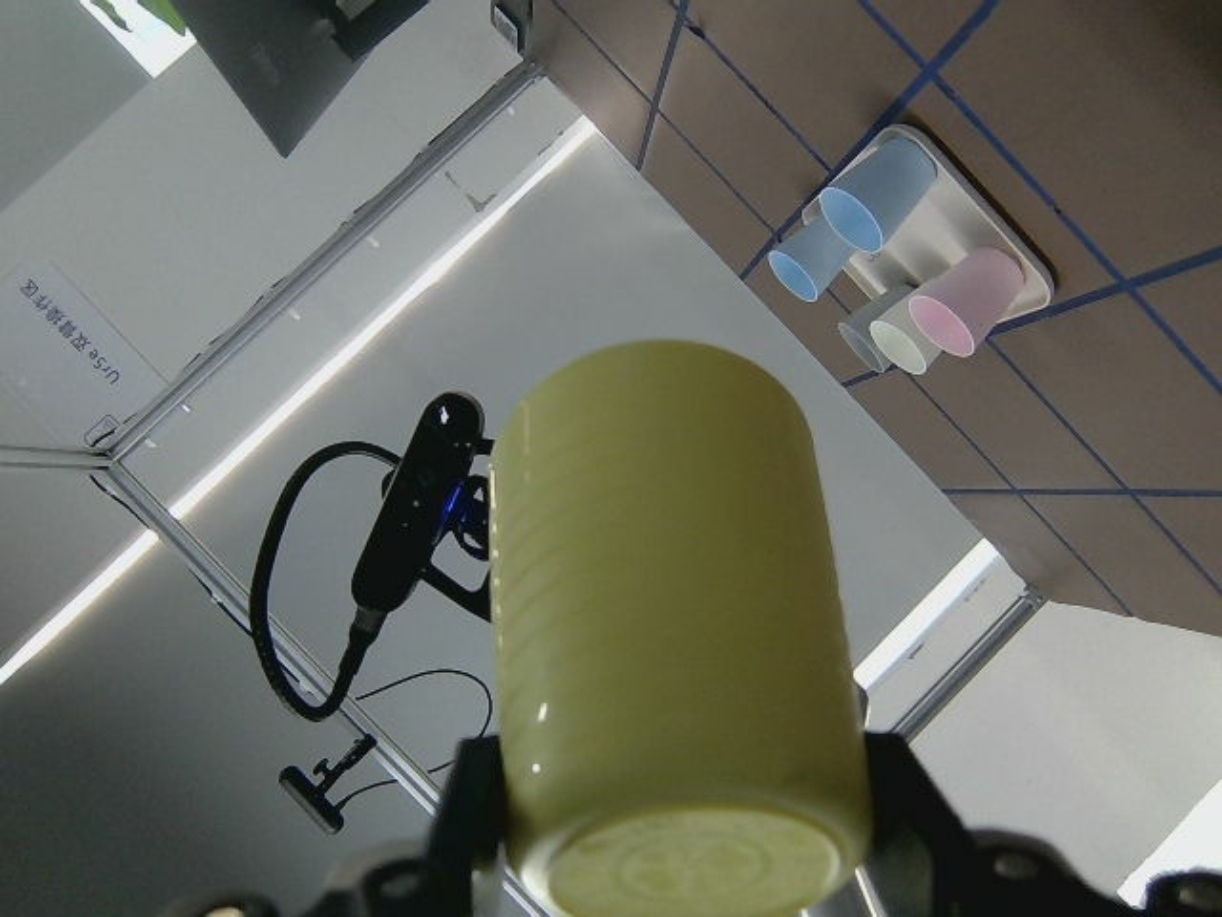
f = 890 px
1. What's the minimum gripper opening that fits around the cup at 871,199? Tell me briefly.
It's about 0.065 metres across.
